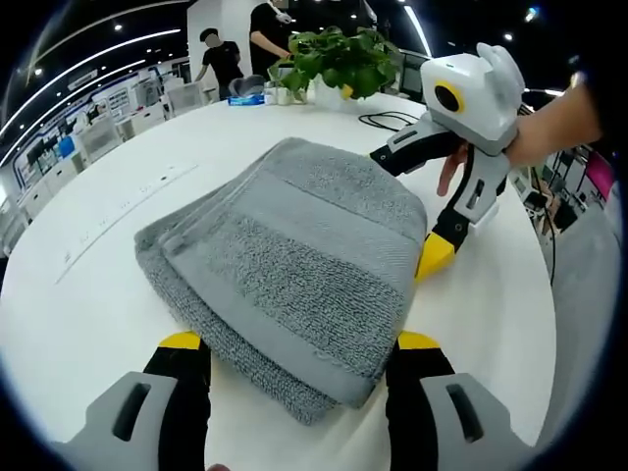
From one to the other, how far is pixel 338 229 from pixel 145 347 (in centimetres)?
16.4

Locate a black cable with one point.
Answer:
(388, 120)

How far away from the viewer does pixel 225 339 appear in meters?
0.089

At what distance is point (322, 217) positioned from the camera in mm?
144

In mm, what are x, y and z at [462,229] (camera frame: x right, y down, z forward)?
(110, -7, 119)

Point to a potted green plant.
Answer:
(339, 59)

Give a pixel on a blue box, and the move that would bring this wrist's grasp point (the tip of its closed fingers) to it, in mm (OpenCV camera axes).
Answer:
[251,98], offset (-204, -554, 482)

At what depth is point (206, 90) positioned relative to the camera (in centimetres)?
186.6

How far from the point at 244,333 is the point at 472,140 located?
21.4 cm

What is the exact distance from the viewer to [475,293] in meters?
0.137

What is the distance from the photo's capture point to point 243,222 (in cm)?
14.1

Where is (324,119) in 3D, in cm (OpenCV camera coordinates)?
(3.9, -30.1, 46.4)

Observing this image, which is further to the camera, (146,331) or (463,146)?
(463,146)

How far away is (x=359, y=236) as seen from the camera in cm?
13.2

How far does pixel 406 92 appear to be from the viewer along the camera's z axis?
4.634 meters

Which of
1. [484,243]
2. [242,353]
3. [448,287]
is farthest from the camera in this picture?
[484,243]

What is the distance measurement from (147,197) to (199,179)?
8.3 cm

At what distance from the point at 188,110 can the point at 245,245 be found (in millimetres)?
2664

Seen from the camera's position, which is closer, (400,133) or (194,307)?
(194,307)

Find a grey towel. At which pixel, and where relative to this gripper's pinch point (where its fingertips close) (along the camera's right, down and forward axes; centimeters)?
(294, 255), offset (-0.6, -4.0, -0.2)

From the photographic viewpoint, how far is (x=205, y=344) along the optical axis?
3.53 inches

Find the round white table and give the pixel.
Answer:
(88, 294)
